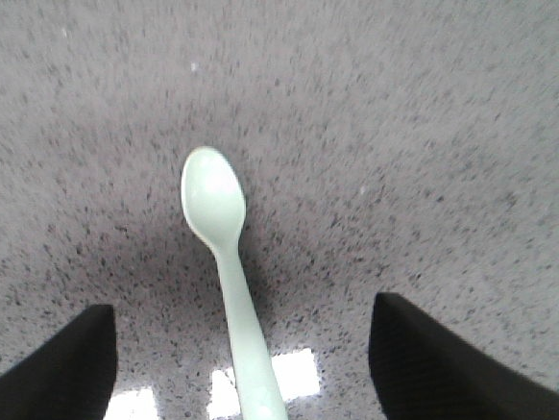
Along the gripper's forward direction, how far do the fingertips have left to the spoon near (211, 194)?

0.140 m.

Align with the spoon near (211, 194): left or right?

Left.

